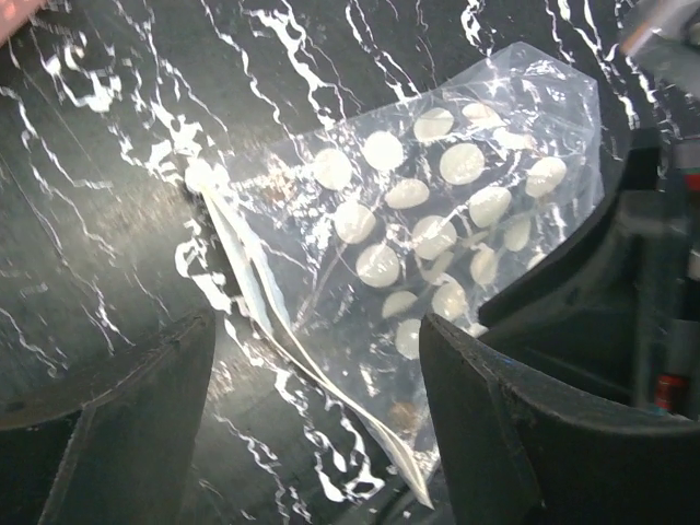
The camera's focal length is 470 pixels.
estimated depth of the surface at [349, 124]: 33.9cm
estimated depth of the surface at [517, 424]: 7.8cm
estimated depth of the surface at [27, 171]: 25.6cm
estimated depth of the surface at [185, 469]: 11.8cm
